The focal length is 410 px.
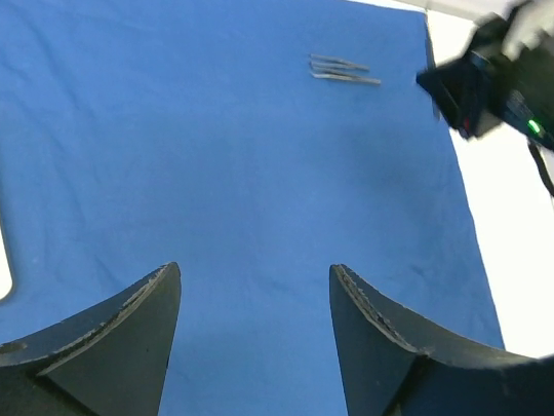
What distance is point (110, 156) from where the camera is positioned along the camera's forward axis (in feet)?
1.293

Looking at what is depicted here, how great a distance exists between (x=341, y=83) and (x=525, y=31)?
0.286 metres

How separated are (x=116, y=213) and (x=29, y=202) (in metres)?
0.074

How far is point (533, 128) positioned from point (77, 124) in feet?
1.283

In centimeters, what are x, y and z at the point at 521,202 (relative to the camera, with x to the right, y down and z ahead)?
(40.5, -0.8, 67.0)

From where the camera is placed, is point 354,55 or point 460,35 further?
point 460,35

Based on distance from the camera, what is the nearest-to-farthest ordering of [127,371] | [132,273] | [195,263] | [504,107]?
[127,371]
[504,107]
[132,273]
[195,263]

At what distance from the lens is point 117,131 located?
403mm

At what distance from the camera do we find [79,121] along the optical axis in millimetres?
390

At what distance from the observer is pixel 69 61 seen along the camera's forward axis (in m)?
0.401

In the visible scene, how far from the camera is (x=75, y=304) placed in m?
0.348

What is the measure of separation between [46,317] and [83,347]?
31.6 cm

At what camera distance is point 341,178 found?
0.514 meters

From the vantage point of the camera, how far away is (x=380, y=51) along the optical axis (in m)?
0.604

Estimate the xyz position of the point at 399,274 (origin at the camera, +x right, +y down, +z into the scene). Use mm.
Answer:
(157, 85, 515)

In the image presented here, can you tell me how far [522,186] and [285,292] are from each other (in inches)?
19.24

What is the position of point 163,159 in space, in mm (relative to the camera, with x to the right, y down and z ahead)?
(-118, -50, 418)

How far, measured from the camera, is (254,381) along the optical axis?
1.316ft

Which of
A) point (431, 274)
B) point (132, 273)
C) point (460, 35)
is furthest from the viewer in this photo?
point (460, 35)

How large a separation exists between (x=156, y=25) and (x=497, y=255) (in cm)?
56.6

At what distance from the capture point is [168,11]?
46.6 centimetres

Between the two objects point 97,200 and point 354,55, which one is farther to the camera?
point 354,55

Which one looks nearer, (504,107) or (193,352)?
(504,107)
